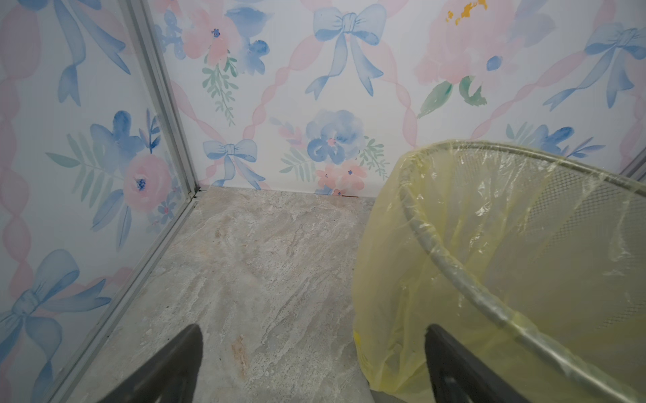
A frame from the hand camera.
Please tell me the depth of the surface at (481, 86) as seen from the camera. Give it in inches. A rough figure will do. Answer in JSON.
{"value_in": 20}
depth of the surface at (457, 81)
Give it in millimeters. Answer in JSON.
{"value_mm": 505}
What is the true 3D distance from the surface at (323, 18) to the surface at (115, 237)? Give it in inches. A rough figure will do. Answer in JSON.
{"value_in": 22}
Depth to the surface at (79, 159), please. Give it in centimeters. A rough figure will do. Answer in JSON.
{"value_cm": 35}
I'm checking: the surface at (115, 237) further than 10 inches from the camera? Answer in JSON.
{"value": true}
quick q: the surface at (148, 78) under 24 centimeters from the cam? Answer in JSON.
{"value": false}
